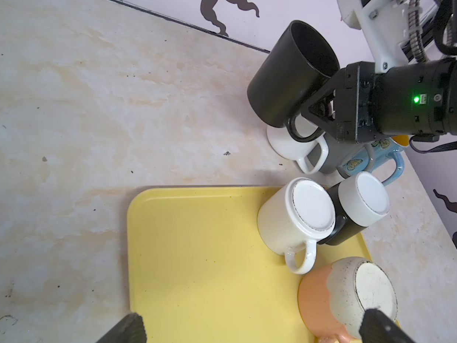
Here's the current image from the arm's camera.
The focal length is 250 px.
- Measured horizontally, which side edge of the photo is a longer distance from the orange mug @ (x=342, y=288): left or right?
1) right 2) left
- 2
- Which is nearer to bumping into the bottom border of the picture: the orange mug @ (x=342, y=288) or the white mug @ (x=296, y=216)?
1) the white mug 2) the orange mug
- 2
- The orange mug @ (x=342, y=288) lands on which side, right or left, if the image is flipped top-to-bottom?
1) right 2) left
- 1
